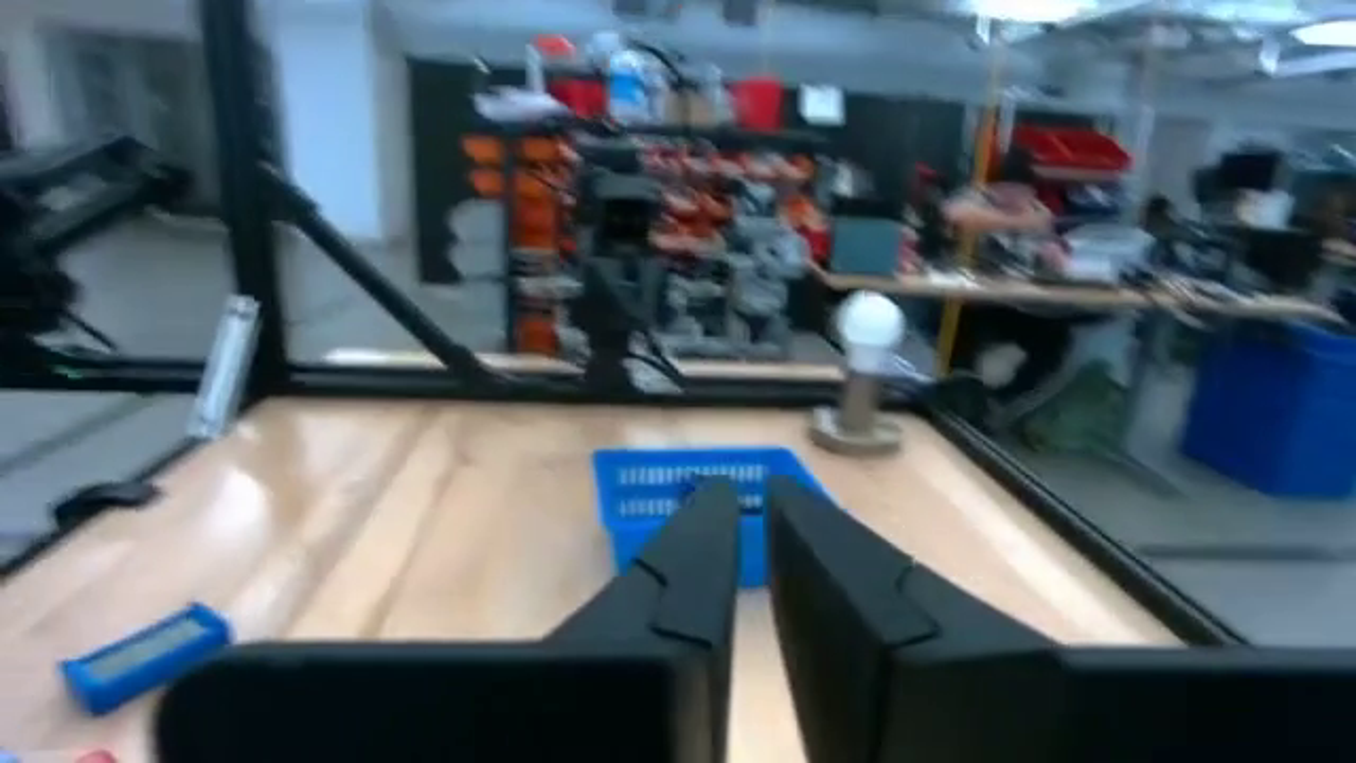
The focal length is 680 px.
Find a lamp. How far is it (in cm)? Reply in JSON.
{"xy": [850, 431], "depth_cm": 69.9}
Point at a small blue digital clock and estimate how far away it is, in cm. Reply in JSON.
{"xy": [138, 664], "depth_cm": 33.9}
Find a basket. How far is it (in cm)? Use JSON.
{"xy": [647, 477], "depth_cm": 51.4}
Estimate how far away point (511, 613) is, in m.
0.416
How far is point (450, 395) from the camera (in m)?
0.750
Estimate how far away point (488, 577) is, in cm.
45.0
